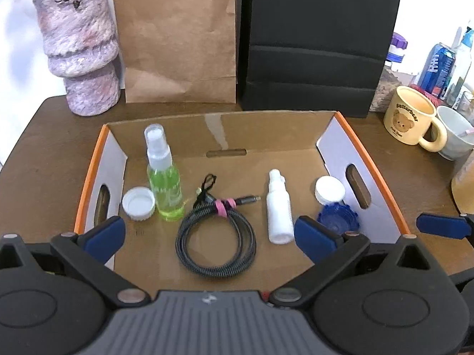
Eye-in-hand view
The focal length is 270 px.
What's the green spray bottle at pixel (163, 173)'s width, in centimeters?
3.0 centimeters

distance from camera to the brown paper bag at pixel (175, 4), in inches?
14.8 inches

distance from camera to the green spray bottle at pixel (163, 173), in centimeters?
25.3 centimeters

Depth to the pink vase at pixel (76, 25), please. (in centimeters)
32.9 centimeters

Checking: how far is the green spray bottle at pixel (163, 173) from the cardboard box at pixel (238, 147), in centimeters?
16.0 centimeters

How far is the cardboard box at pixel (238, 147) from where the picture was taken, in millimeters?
385 millimeters

